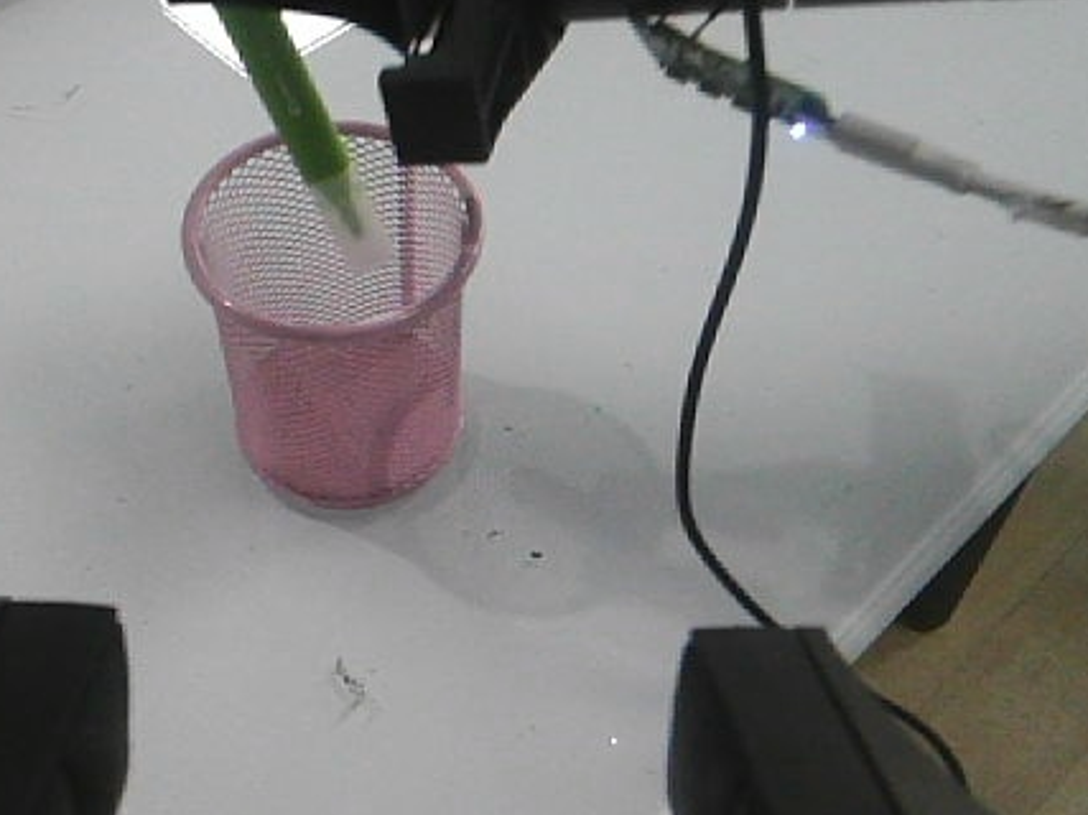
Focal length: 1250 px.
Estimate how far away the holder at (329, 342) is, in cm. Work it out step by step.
True span ≈ 7.4 cm
Edges: (215, 315), (462, 315)
Span in pixels = 462 − 215 = 247 px
Depth = focal length × true span / span in pixels = 1250 × 7.4 / 247 = 37.4 cm
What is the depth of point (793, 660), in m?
0.11
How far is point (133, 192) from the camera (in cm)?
52.0
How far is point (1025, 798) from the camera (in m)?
1.17
